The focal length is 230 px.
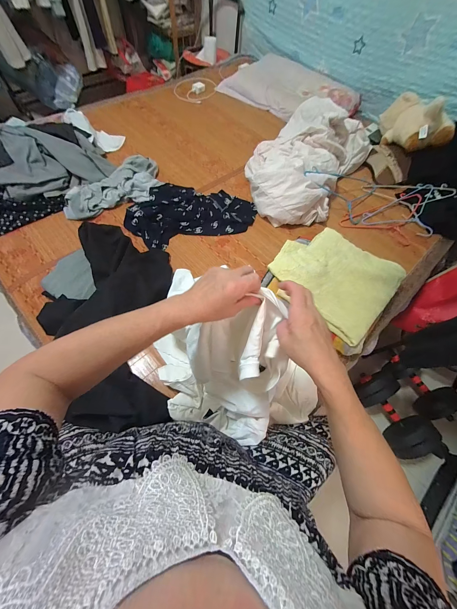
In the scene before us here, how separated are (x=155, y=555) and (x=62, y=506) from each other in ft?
0.27

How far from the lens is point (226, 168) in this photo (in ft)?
3.58

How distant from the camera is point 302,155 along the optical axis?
92.7cm

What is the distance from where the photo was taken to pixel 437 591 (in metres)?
0.21

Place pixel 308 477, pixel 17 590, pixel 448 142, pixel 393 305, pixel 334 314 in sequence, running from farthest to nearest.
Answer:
pixel 448 142 → pixel 393 305 → pixel 334 314 → pixel 308 477 → pixel 17 590

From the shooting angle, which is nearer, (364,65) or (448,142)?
(448,142)

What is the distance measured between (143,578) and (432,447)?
46.99 inches

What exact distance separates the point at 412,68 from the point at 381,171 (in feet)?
1.57

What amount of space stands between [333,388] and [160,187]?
96.8 cm

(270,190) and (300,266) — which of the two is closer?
(300,266)

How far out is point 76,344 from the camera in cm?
28.5

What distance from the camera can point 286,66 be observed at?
131.8 centimetres

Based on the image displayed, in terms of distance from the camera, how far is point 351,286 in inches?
28.58

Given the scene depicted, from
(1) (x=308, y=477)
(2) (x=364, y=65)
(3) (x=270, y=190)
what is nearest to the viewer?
(1) (x=308, y=477)

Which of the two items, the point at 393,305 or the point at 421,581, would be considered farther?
the point at 393,305

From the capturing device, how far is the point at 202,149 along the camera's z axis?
44.82 inches

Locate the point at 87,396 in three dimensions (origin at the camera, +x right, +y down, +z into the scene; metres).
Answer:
(-0.348, 0.226, 0.572)

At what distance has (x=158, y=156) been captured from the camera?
3.592 feet

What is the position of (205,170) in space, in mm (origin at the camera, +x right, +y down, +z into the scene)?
(-106, -628, 1086)

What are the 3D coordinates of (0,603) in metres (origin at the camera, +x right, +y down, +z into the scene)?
(-0.118, 0.154, 0.120)

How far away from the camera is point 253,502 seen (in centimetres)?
22.8

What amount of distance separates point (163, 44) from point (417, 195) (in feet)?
6.92

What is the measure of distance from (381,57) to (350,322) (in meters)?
1.37
